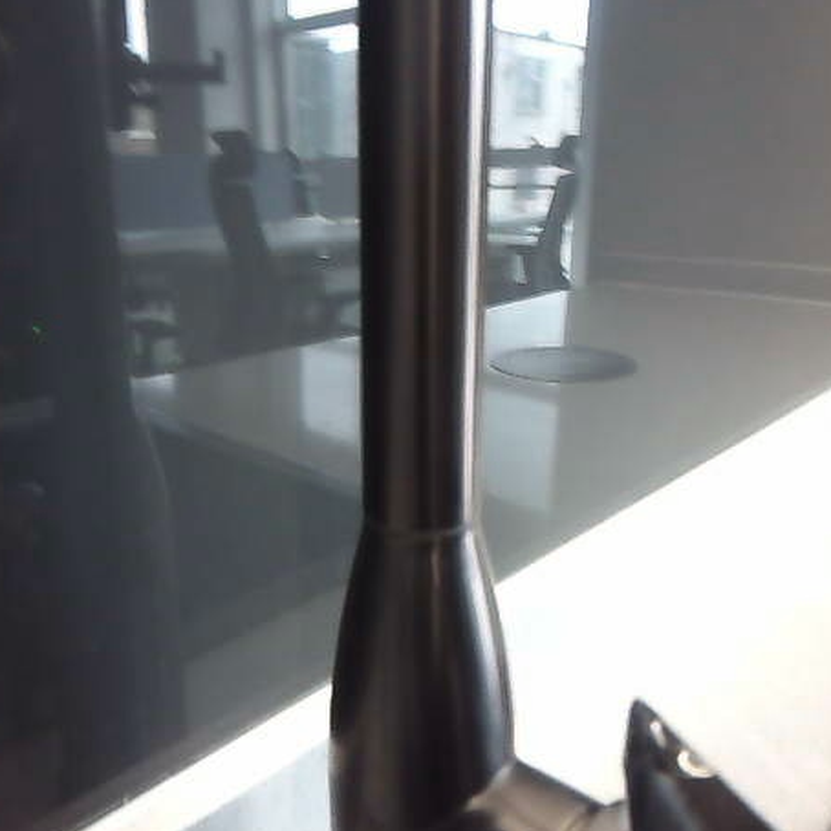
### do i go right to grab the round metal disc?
Yes.

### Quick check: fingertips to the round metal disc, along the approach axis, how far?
Approximately 9.8 inches.

